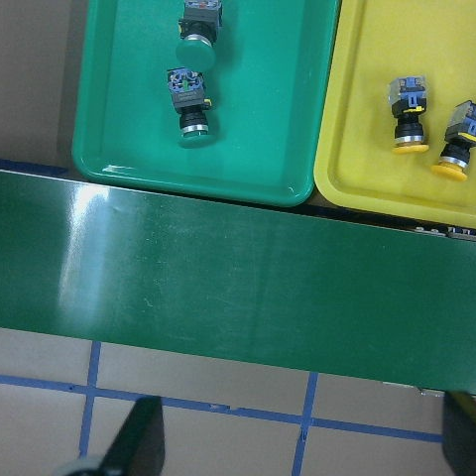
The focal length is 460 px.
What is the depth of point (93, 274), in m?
0.443
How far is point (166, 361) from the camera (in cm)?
52.1
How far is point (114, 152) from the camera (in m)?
0.501
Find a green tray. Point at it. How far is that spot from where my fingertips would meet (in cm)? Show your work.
Where the fingertips would meet: at (299, 404), depth ≈ 16.0 cm
Green tray: at (267, 81), depth ≈ 49.9 cm
Ahead = object depth - fingertip depth = 49.9 - 16.0 = 33.9 cm
Right of the fingertips ≈ -1.0 cm
Down from the fingertips ≈ -22.7 cm
Straight-line distance = √(ahead² + right² + down²) = √(33.9² + (-1.0)² + (-22.7)²) = 40.8 cm
